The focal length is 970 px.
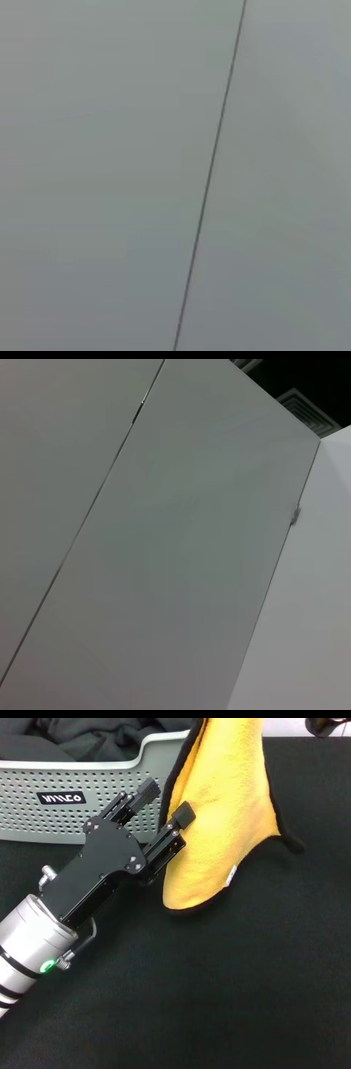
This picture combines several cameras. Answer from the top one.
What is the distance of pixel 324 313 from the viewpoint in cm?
75.5

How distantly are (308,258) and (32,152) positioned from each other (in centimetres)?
27.3

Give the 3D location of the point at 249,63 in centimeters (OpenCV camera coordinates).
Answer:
(5.5, -8.4, 72.8)

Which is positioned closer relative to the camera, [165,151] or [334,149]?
[165,151]

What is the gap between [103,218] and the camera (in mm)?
597

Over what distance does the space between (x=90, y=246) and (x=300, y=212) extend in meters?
0.22

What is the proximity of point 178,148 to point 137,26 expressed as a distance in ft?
0.28

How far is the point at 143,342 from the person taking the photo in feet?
1.99

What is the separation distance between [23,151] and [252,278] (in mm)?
215

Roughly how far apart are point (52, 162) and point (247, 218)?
18.2 centimetres

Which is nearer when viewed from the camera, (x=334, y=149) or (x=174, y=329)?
(x=174, y=329)

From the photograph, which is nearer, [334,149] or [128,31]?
[128,31]

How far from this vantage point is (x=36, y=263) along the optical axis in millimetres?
555

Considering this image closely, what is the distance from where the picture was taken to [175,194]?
64.7cm

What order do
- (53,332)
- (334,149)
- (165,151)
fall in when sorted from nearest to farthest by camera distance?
1. (53,332)
2. (165,151)
3. (334,149)

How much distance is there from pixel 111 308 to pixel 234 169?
0.16 m

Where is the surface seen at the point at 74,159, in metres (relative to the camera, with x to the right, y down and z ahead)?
(-0.060, -0.010, 0.587)

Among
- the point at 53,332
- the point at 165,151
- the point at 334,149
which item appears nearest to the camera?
the point at 53,332

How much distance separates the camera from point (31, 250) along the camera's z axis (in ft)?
1.81

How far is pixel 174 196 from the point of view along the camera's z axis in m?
0.65

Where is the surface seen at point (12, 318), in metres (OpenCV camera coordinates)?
(-0.089, 0.078, 0.538)

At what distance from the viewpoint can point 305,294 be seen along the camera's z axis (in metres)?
0.74

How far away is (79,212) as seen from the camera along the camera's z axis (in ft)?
1.91
